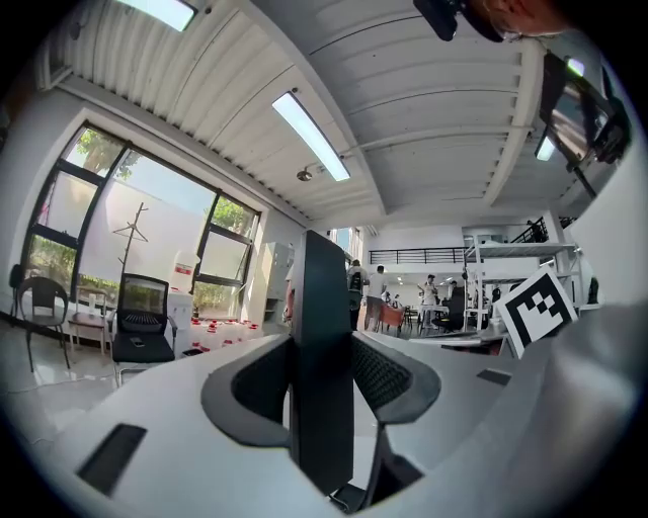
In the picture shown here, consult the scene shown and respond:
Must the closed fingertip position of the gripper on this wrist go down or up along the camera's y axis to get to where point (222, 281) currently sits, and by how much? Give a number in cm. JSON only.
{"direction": "down", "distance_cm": 28.4}

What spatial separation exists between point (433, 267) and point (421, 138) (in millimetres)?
6008

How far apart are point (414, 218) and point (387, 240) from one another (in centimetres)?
453.1

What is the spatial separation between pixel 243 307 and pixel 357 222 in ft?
8.95

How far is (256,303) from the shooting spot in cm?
228.2

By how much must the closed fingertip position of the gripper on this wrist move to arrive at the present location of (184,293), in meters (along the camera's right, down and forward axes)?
(-1.504, 0.308, 1.257)

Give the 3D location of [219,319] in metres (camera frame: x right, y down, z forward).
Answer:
(-1.680, 0.976, 2.229)

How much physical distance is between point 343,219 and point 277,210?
4.598 ft

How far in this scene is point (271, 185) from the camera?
2.56m

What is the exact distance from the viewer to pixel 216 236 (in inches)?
87.14

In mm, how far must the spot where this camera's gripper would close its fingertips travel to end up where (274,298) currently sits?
2412

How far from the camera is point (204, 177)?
1.88 m

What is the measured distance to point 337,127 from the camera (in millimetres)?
1378

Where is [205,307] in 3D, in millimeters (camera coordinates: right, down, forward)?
(-1816, 728, 2063)

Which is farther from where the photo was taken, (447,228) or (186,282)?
(447,228)

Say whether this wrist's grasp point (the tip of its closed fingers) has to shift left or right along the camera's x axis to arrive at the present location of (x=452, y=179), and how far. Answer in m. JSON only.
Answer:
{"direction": "right", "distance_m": 1.974}

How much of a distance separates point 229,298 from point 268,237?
134.5cm

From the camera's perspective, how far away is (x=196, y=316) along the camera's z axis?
1.80 metres

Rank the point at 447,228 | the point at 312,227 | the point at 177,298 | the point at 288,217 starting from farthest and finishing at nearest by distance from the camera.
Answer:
the point at 447,228, the point at 312,227, the point at 288,217, the point at 177,298

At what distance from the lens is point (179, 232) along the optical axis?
1724 millimetres

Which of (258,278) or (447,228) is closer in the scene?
(258,278)

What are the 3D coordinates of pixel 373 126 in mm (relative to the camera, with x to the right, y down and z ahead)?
(592, -1468, 1286)

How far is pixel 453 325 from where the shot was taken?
223.3cm

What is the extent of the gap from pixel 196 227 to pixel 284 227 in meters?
1.67

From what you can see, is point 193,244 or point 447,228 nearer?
point 193,244

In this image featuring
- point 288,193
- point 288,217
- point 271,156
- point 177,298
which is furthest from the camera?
point 288,217

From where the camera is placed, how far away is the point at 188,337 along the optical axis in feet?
4.35
